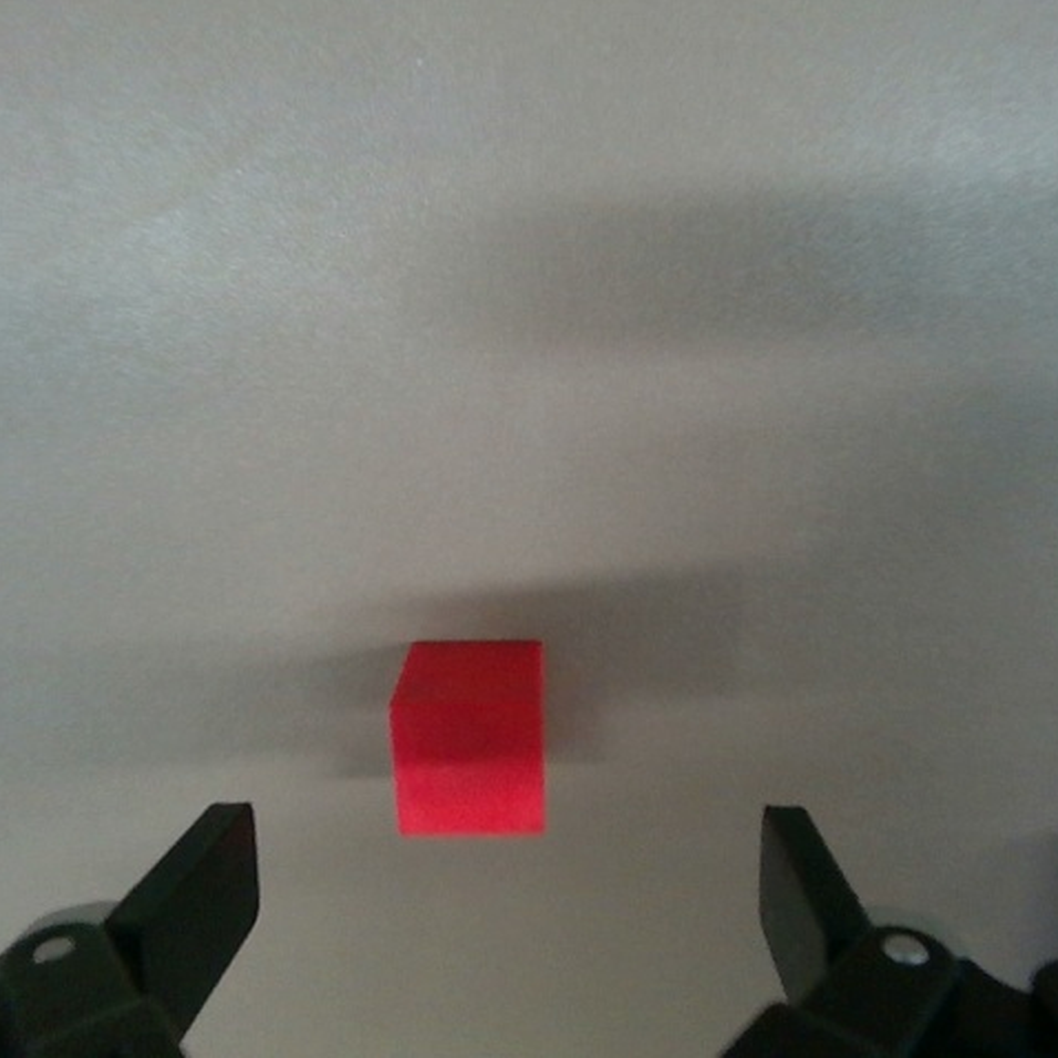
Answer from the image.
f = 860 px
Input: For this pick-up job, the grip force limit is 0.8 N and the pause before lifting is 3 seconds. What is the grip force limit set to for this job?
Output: The grip force limit is set to 0.8 N.
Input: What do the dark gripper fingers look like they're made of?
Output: They look like they are made of black plastic or dark-coated metal.
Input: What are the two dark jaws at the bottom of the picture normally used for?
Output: Gripping and holding objects
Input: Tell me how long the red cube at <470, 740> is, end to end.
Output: 4.8 cm
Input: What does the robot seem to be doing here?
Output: It seems to be lining up its open gripper to pick up a small block.
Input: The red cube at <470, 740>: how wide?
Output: 3.4 cm
